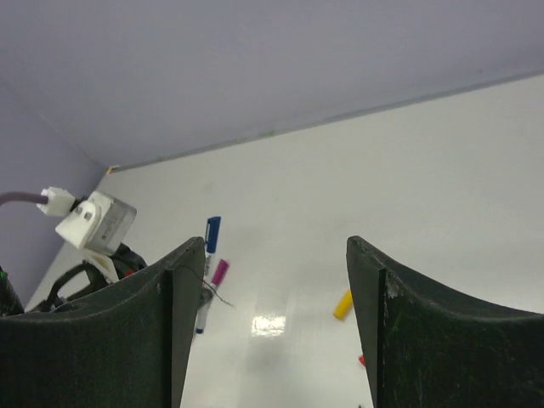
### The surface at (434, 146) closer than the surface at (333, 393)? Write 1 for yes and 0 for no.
0

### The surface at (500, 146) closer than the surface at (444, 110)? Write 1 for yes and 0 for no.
1

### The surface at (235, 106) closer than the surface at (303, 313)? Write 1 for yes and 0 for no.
0

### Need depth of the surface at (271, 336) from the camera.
about 43.1 cm

